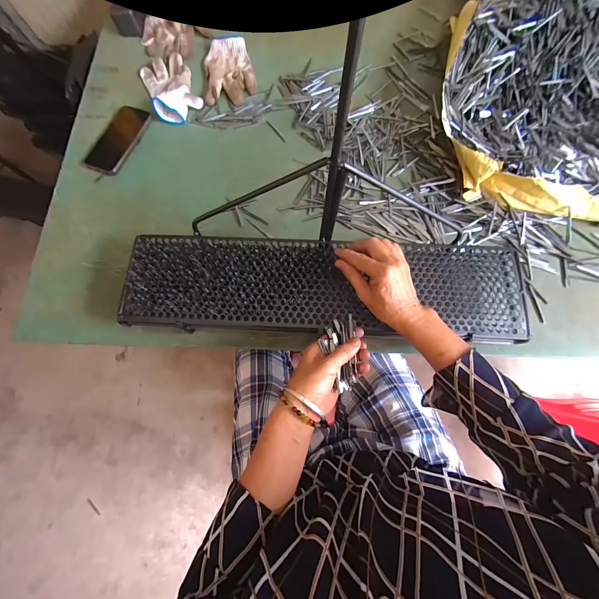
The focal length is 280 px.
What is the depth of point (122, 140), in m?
0.569
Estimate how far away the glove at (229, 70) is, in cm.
61.6
